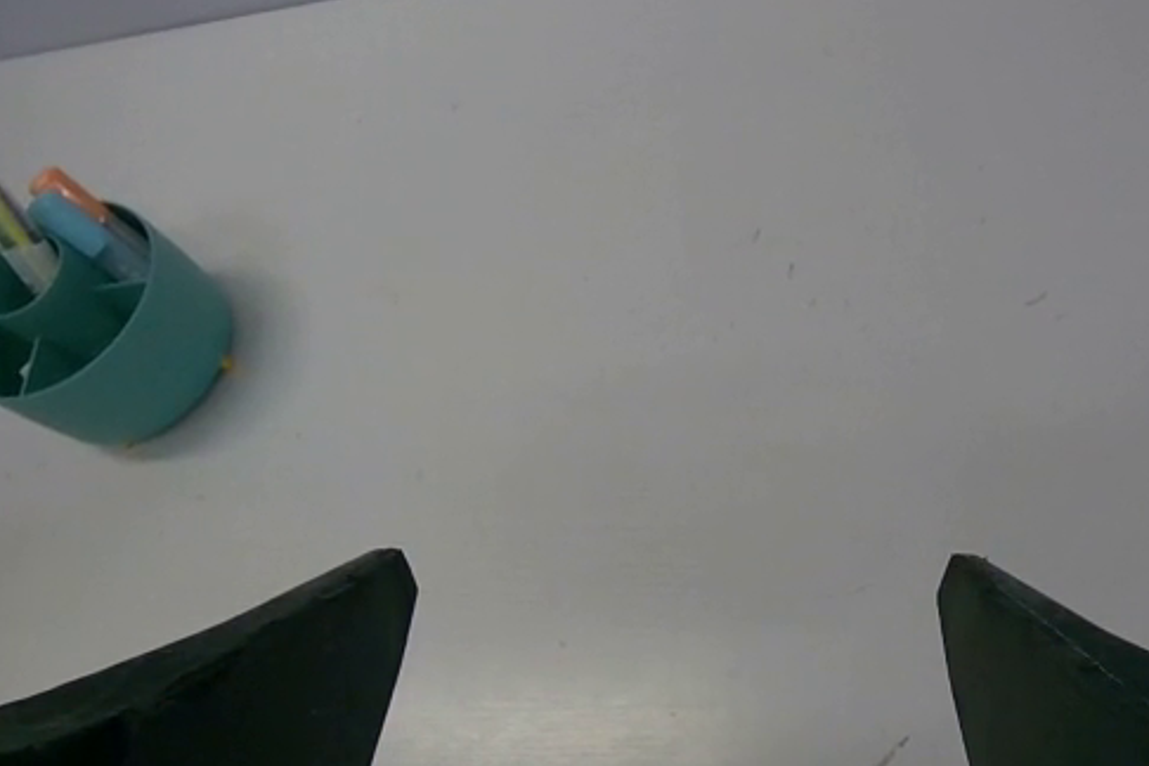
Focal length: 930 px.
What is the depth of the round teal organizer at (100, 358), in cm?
56.5
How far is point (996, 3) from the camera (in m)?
0.632
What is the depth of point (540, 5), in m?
0.725
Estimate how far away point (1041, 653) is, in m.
0.104
